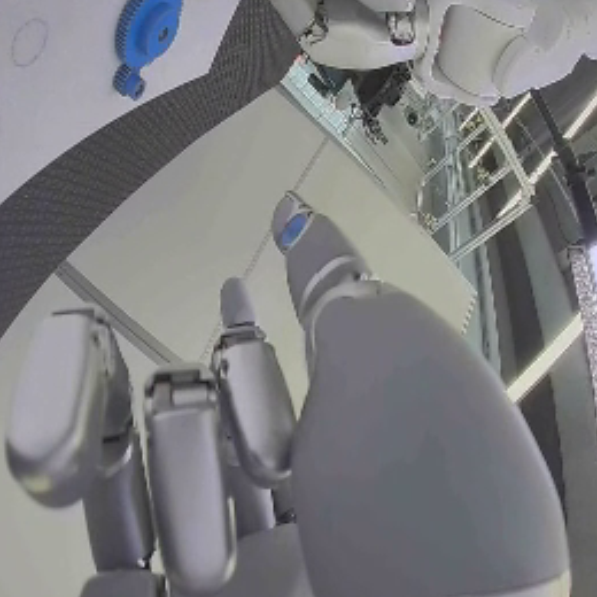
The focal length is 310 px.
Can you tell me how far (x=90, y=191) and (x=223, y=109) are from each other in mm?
314

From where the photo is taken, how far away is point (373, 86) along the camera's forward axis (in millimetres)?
1889

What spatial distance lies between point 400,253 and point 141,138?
115.4cm

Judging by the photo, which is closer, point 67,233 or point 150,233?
point 67,233

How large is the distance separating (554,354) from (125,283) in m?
1.91

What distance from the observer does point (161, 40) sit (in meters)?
0.21

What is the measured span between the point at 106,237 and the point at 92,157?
21.96 inches

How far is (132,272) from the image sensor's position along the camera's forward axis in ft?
2.53

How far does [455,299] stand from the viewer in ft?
4.61

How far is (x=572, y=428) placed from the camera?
156.1 cm

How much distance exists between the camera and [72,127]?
20.6 cm

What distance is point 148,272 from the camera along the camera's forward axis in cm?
79.7

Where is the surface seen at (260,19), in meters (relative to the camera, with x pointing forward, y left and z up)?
(0.391, 0.061, 0.327)

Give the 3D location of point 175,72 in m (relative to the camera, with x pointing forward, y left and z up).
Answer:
(0.304, 0.139, 0.203)

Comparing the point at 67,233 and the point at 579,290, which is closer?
the point at 67,233

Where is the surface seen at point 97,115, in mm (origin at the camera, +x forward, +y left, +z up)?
(229, 178, 131)

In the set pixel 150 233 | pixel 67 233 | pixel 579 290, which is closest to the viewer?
pixel 67 233

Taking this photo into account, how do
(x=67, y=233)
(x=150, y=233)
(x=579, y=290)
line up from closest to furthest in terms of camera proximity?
1. (x=67, y=233)
2. (x=579, y=290)
3. (x=150, y=233)

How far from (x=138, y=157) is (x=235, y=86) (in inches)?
8.80

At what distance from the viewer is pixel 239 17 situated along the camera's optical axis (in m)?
0.34

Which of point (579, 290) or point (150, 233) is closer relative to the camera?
point (579, 290)

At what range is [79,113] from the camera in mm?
203

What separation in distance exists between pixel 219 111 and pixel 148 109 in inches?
9.63
